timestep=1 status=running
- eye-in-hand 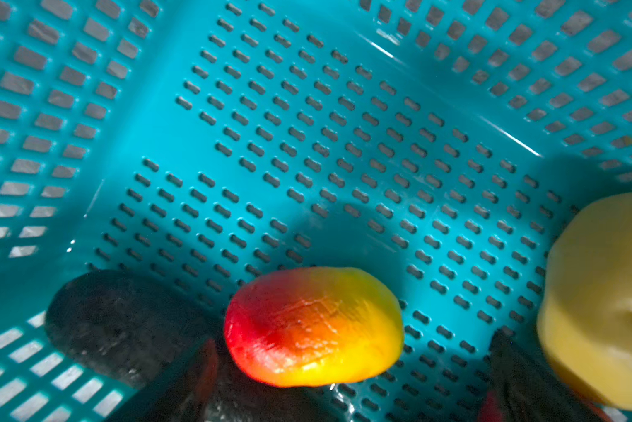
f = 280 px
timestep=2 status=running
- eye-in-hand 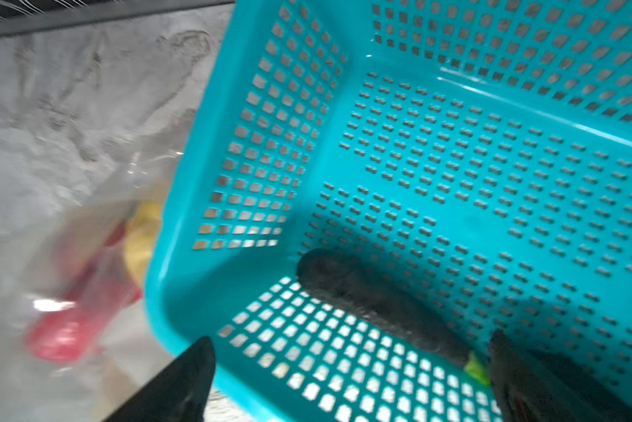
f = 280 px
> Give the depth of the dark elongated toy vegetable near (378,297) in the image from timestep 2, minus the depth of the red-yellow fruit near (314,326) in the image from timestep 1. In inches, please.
3.7 in
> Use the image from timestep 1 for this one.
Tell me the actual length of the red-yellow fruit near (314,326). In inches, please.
approx. 3.0 in
